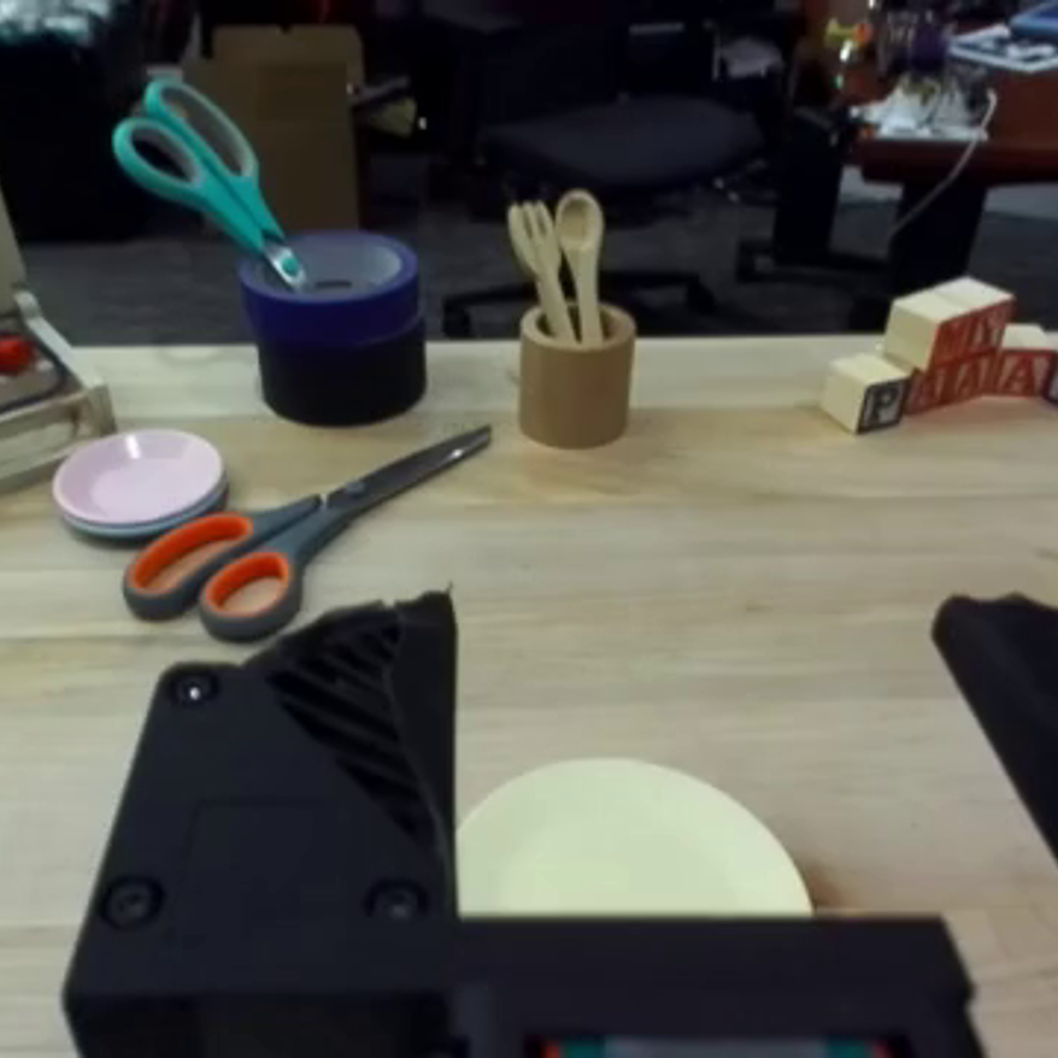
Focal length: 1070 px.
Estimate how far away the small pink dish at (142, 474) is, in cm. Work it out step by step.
Physical size: about 7.9 cm
Edge pixels: (57, 477), (221, 477)
Apparent size = 221 - 57 = 164 px
Depth = focal length * physical size / apparent size = 1070 * 7.9 / 164 = 51.5 cm
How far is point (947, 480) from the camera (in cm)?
53.3
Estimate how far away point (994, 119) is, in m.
1.40
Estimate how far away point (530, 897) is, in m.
0.34
